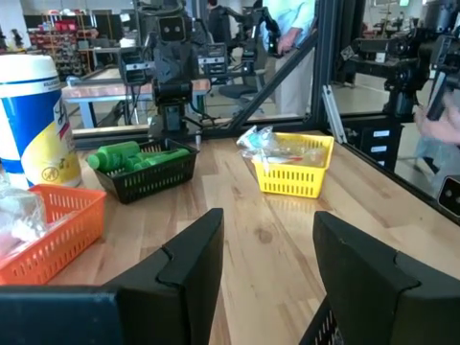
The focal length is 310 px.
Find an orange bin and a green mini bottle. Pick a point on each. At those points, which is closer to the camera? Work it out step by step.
Orange bin: at (30, 268), depth ≈ 29.9 cm
Green mini bottle: at (106, 161), depth ≈ 46.9 cm
Comparison: 29.9 < 46.9
Closer to the camera: orange bin
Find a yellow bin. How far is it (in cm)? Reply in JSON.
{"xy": [289, 178], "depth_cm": 46.4}
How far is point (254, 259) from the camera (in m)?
0.353
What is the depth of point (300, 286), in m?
0.313
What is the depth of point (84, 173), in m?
0.586
